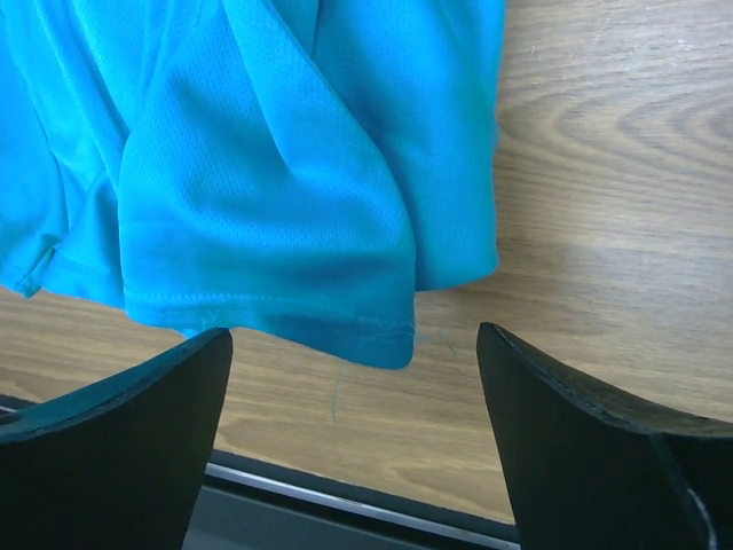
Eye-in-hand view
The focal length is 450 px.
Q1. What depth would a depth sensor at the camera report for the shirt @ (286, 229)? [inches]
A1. 5.4 inches

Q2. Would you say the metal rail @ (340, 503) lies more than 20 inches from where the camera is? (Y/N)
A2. N

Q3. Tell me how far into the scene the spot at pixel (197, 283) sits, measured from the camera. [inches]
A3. 5.8 inches

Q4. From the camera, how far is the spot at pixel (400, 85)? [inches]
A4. 5.4 inches

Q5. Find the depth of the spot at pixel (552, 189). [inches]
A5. 6.5 inches

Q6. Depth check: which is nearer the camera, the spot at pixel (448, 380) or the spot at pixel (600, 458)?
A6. The spot at pixel (600, 458)

